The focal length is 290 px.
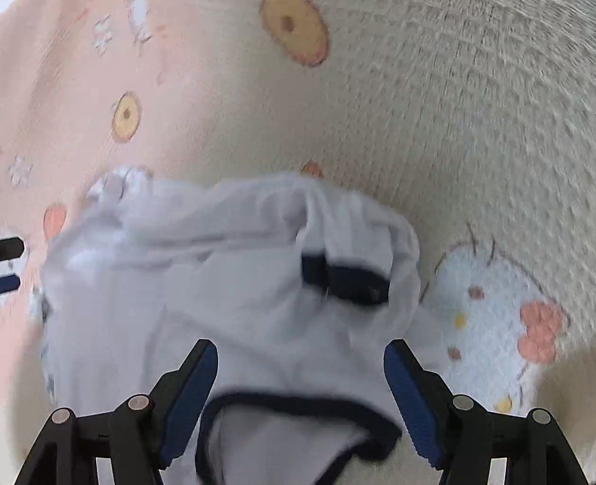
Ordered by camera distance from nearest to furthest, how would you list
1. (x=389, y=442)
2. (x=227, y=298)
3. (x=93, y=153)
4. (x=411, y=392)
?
(x=411, y=392)
(x=389, y=442)
(x=227, y=298)
(x=93, y=153)

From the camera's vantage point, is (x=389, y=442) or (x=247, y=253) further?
(x=247, y=253)

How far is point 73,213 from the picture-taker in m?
0.374

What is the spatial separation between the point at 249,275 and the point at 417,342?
0.438ft

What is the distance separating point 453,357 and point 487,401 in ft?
0.136

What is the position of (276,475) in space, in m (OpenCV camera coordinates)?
(-0.015, 0.146, 0.141)

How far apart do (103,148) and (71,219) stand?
0.126 meters

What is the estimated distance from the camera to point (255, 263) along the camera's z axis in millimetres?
227

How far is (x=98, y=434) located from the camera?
0.055m

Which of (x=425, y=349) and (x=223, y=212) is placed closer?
(x=425, y=349)

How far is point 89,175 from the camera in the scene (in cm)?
37.5

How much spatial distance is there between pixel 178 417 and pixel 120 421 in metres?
0.018

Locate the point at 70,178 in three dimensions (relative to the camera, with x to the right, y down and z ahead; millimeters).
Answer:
(-375, -113, 367)

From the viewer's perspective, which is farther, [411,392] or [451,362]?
[451,362]

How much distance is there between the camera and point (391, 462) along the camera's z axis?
5.49 inches

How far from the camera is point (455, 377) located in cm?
15.4

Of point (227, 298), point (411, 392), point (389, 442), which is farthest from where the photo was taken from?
point (227, 298)

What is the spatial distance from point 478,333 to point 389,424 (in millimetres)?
83

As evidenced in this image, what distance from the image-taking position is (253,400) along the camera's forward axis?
0.156 metres

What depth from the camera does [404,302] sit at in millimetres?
175

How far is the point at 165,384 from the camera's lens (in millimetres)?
78

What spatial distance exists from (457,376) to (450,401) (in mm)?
111

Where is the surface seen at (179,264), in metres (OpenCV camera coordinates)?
(-0.109, 0.019, 0.254)
